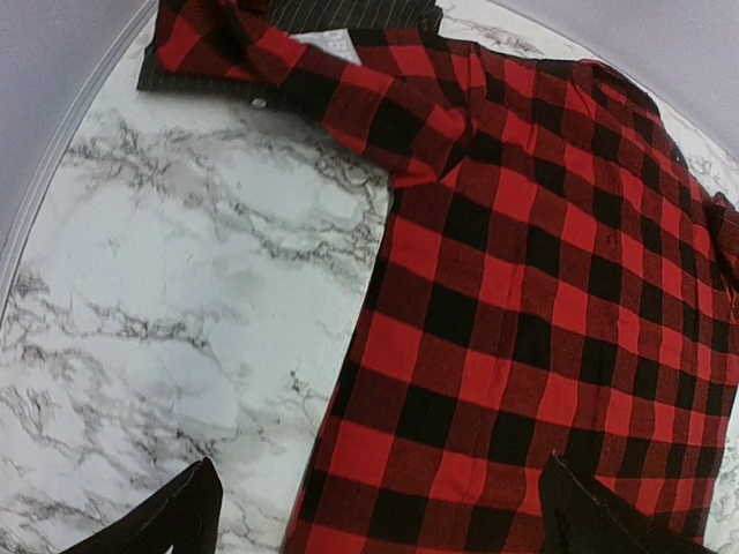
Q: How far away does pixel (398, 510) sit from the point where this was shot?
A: That's 247 millimeters.
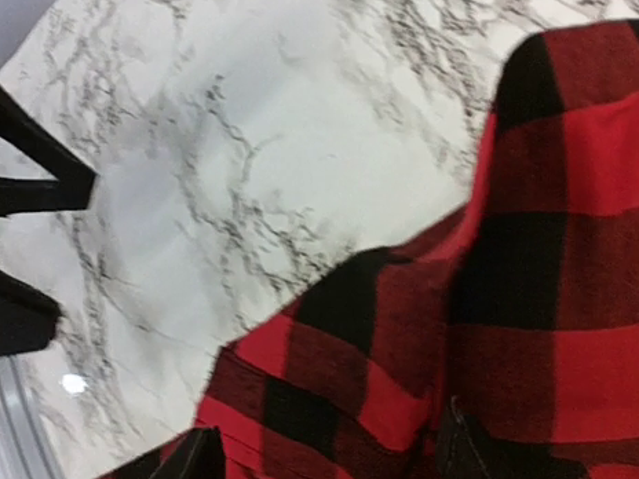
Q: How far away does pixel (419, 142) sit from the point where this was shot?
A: That's 181 millimeters.
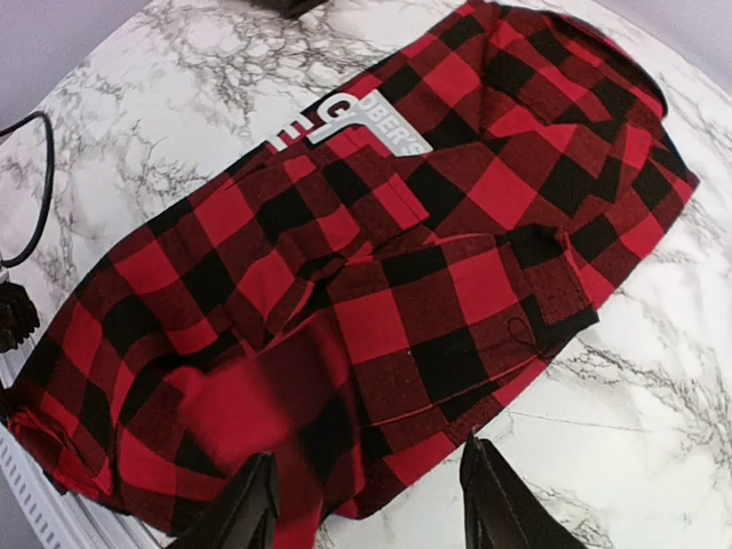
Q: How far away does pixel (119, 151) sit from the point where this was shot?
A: That's 339 millimeters.
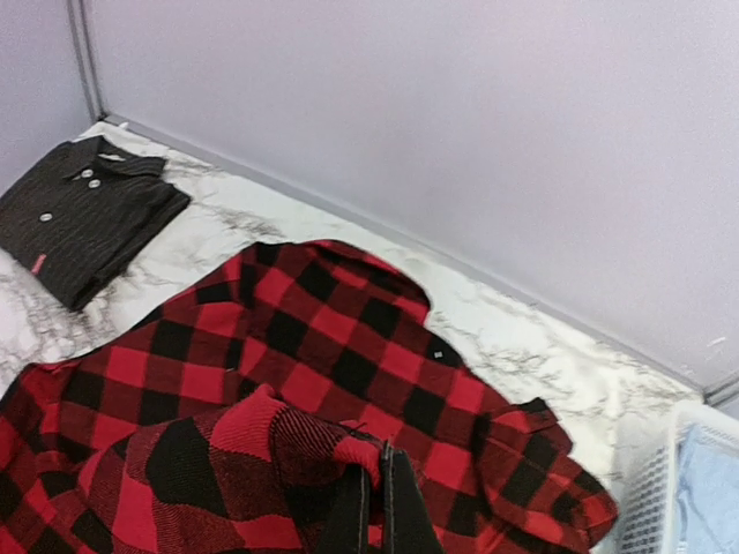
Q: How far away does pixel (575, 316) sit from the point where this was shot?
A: That's 497 millimeters.
